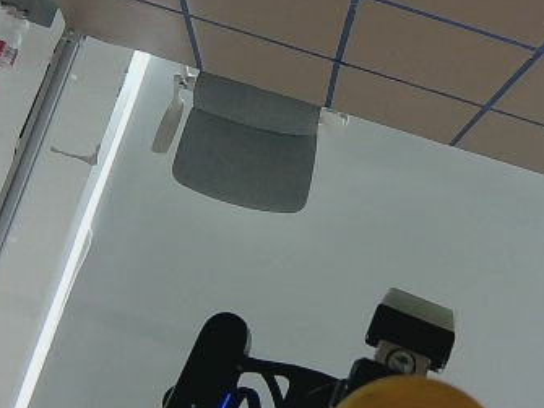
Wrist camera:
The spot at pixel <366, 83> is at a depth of 1.2 metres.
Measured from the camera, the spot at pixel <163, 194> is 2.4 metres away.
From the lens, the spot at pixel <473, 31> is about 0.9 metres away.
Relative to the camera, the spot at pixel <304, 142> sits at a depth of 2.2 metres.
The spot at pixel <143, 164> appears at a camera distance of 2.4 metres.
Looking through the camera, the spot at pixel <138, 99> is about 2.4 metres away.
